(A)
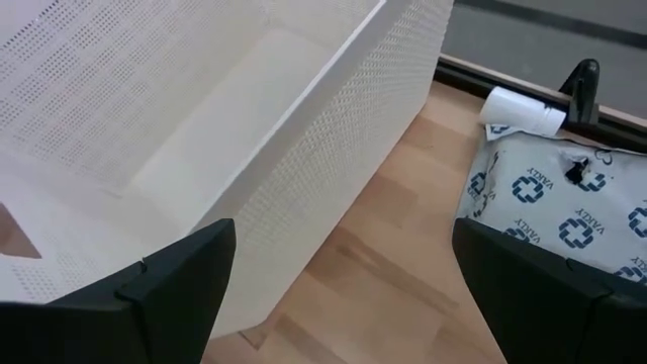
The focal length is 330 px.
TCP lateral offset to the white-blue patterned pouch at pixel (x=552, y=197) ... right by 7.3 in
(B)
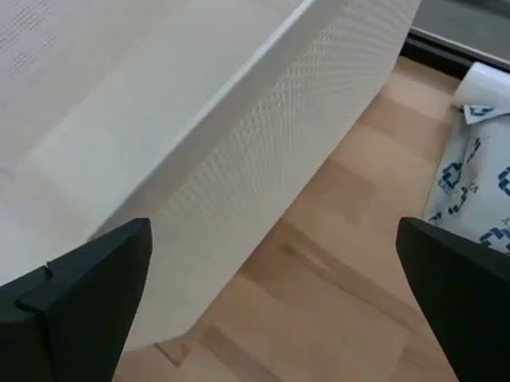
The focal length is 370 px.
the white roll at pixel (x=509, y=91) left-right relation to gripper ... right
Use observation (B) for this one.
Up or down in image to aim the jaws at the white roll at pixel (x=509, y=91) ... up
